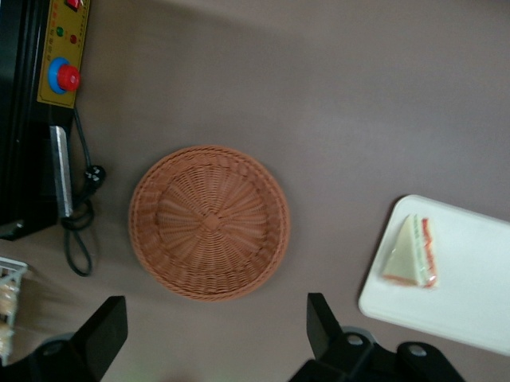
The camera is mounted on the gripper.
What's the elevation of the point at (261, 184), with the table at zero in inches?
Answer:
1.3 inches
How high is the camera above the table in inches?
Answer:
23.6 inches
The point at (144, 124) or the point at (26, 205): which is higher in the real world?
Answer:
the point at (26, 205)
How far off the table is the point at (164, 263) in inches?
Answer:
1.0 inches
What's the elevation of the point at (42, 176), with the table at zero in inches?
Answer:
2.5 inches
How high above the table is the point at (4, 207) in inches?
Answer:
5.1 inches
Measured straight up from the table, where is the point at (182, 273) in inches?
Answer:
0.9 inches
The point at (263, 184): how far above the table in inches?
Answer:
1.5 inches
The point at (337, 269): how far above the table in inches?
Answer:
0.0 inches
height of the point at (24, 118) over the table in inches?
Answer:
4.7 inches
